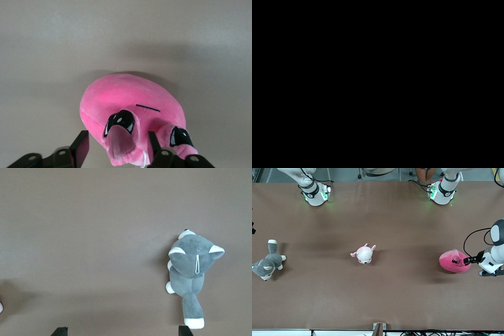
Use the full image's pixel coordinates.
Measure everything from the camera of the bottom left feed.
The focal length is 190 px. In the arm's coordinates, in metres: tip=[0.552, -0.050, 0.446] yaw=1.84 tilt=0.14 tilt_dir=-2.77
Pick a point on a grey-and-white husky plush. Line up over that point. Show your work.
Grey-and-white husky plush: at (190, 267)
Going straight down, the gripper lands at: (133, 282)
Offset right in the image ≈ 0.148 m
Offset up in the image ≈ 0.049 m
Image right, in the arm's axes = (cos(yaw), sin(yaw)) = (cos(1.84), sin(1.84)) = (-0.266, 0.964)
Image up, in the arm's axes = (-sin(yaw), cos(yaw)) = (-0.964, -0.266)
Move = offset right * image right + offset up * image up = 0.148 * (-0.266, 0.964) + 0.049 * (-0.964, -0.266) = (-0.087, 0.130) m
Goal = tip + move = (0.552, -0.050) + (-0.087, 0.130) = (0.465, 0.080) m
Length of the move = sqrt((-0.087)^2 + 0.130^2) = 0.156 m
Lined up to begin with (within 0.02 m)? 0.156 >= 0.02, so no
